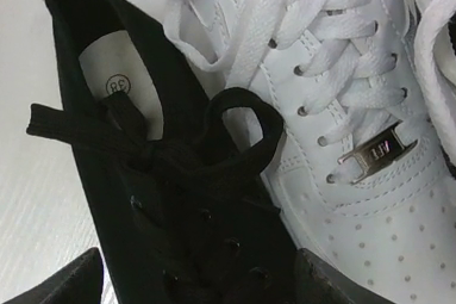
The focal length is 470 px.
Query: Counting the black sneaker at (x=198, y=248) and the white sneaker at (x=304, y=22), how many lie further right in the image than the white sneaker at (x=304, y=22): one or none? Return JSON.
Result: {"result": "none"}
Query: Assuming the lens faces south, is the black sneaker at (x=198, y=248) east or west of the white sneaker at (x=304, y=22)? Return JSON.
Result: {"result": "east"}
